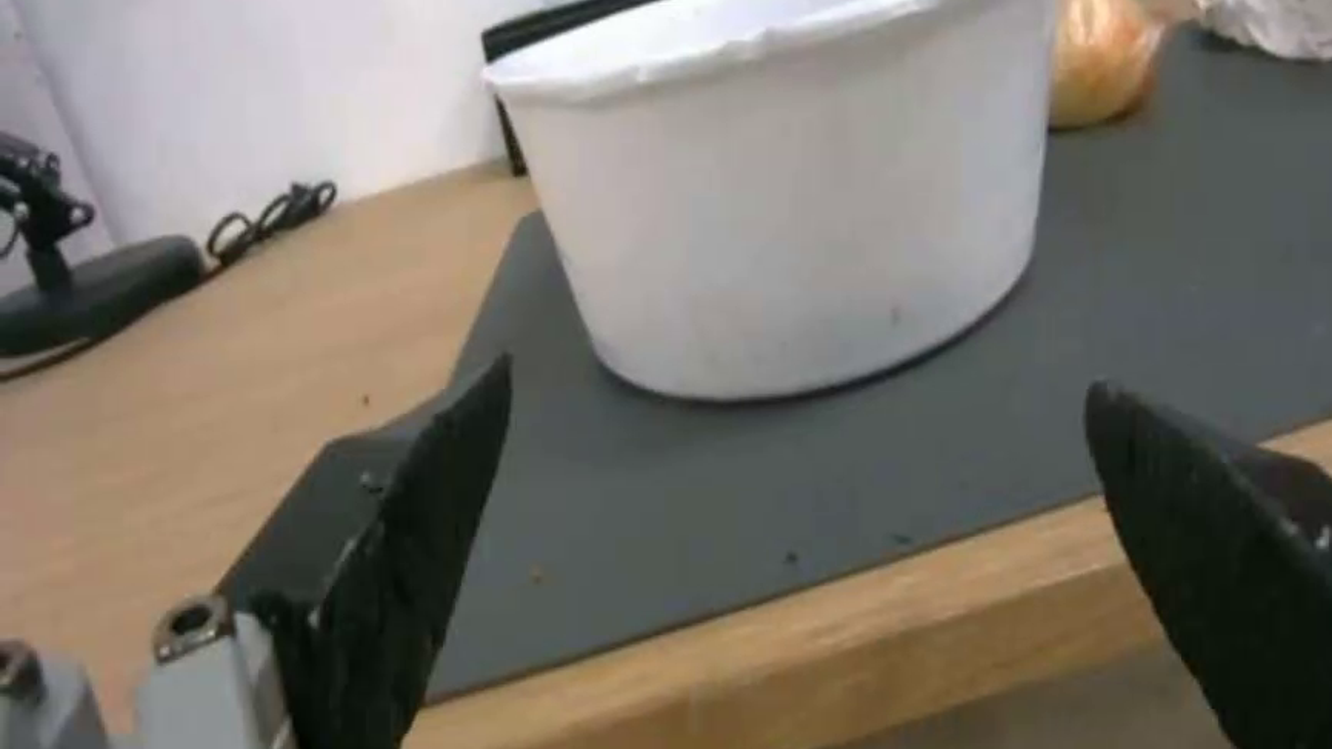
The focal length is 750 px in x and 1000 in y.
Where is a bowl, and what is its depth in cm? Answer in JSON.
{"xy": [800, 173], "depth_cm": 20.8}
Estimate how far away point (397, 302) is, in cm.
45.5
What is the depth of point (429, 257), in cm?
51.6
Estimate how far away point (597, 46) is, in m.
0.36
